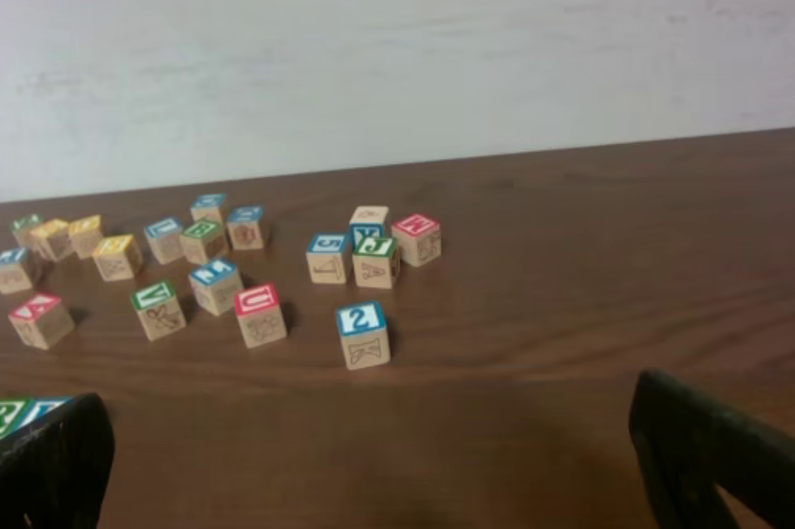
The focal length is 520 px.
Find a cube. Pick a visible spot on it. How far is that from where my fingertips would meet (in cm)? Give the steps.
Where the fingertips would meet: pixel (355, 430), depth ~ 9.5 cm
Cube: pixel (215, 281), depth ~ 39.2 cm
Forward = object depth - fingertip depth = 39.2 - 9.5 = 29.7 cm
Right of the fingertips ~ -10.7 cm
Down from the fingertips ~ -0.5 cm
Straight-line distance = sqrt(forward**2 + right**2 + down**2) = sqrt(29.7**2 + (-10.7)**2 + (-0.5)**2) = 31.6 cm
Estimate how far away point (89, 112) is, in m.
0.607
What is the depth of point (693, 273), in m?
0.376
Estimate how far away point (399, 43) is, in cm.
54.5
